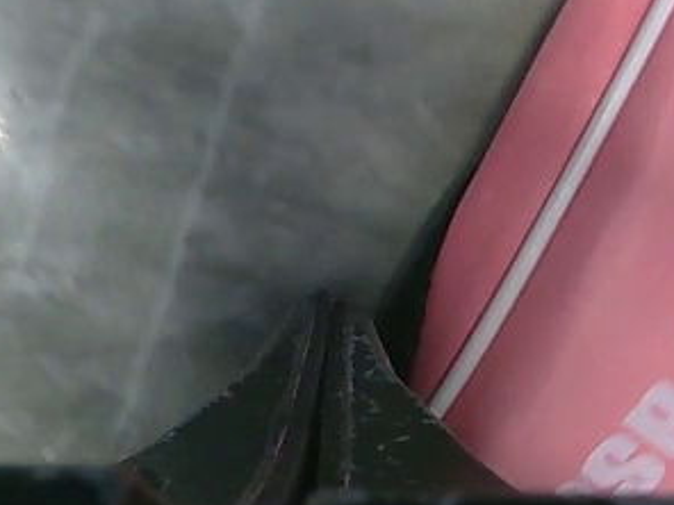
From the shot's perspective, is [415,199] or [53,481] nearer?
[53,481]

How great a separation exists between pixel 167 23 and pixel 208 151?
0.020 m

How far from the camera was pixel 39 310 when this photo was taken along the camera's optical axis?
0.469ft

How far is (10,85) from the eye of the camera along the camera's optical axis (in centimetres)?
12.9

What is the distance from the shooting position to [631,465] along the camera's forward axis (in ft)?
0.486

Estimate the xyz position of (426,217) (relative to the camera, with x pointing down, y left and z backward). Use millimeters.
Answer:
(-6, -15, -151)

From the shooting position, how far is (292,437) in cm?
8.9

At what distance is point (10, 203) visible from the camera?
0.135 meters

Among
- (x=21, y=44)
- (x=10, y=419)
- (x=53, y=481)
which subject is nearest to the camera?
(x=53, y=481)

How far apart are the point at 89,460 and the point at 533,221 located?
0.088 m

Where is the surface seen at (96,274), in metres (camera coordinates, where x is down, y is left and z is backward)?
(0.003, 0.038, -0.143)

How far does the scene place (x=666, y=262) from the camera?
5.54 inches

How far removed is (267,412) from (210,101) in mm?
58

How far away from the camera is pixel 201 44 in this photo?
132 millimetres

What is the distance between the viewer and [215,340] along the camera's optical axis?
15.2cm

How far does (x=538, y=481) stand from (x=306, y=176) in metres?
0.064

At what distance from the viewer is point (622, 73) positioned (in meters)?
0.136

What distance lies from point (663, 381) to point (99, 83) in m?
0.101

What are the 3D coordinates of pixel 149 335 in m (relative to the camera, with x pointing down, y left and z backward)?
(0.014, 0.031, -0.149)

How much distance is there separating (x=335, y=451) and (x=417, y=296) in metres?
0.074

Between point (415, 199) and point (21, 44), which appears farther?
point (415, 199)

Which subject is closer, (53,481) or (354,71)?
(53,481)

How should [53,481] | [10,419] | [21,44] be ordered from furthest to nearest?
[10,419] > [21,44] > [53,481]
